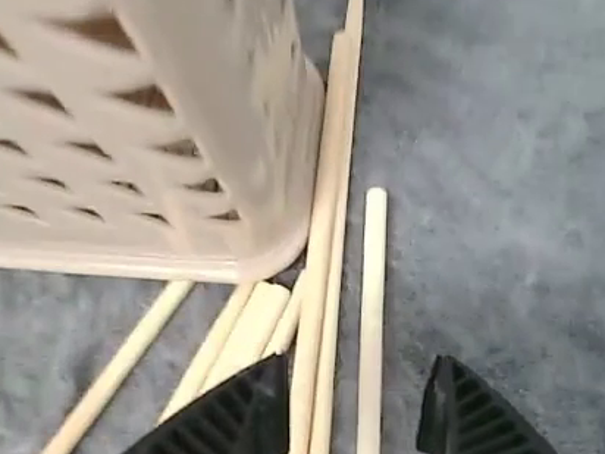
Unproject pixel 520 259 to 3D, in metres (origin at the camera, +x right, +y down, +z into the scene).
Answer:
(0.058, 0.009, 0.174)

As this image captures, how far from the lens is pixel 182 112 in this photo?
108 mm

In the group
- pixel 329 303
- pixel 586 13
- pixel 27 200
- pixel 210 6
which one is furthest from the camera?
pixel 586 13

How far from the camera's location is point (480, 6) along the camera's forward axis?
8.02 inches

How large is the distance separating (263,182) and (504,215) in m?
0.072

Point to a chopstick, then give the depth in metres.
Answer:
(370, 288), 0.175 metres

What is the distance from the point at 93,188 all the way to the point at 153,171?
19mm

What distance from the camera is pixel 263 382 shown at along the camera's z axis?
4.72 inches

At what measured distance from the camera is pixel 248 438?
110 millimetres

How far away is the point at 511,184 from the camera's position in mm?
182

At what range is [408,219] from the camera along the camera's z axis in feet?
0.599

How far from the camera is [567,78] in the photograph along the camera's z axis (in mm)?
191

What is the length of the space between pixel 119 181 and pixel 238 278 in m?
0.051

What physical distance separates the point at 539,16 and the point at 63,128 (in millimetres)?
146

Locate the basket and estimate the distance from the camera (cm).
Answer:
[75, 96], 10.6 cm

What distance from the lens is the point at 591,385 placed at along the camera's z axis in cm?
16.0

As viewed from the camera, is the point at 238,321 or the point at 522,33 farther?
the point at 522,33

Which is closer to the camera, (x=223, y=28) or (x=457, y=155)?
(x=223, y=28)

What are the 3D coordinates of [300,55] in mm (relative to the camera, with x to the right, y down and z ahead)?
(0, -45, 177)
